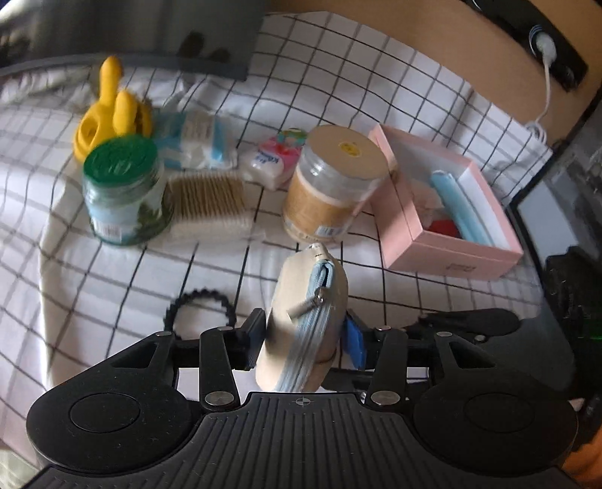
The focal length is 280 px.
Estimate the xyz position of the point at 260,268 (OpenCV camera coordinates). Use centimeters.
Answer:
(-3.8, 1.9, 25.4)

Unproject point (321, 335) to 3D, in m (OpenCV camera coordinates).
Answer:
(0.008, 0.037, 0.115)

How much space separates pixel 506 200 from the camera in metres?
0.474

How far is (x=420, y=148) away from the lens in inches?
15.29

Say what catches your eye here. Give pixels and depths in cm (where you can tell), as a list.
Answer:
- light blue zipper (312, 301): 11.5 cm
- yellow hand-shaped toy (109, 113): 20.6 cm
- tan-lidded jar (335, 181): 21.4 cm
- black hair tie (203, 309)
- checked cloth (113, 286): 20.2 cm
- pink box (452, 211): 37.6 cm

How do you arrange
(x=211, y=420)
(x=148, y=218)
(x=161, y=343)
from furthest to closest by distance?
(x=148, y=218) → (x=161, y=343) → (x=211, y=420)

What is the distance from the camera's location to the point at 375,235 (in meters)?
0.319

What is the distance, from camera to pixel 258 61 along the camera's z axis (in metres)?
0.352

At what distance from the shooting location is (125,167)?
0.173m

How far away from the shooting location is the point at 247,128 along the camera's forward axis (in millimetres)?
366

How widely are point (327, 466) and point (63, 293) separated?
254 mm

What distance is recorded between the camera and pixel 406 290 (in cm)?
28.7

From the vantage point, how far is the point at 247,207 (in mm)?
270

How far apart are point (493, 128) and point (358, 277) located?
40.8 centimetres

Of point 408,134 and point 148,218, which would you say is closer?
point 148,218

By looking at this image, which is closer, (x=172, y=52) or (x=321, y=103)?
(x=172, y=52)

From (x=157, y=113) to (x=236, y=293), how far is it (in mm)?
267

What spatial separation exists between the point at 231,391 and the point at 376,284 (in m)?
0.236
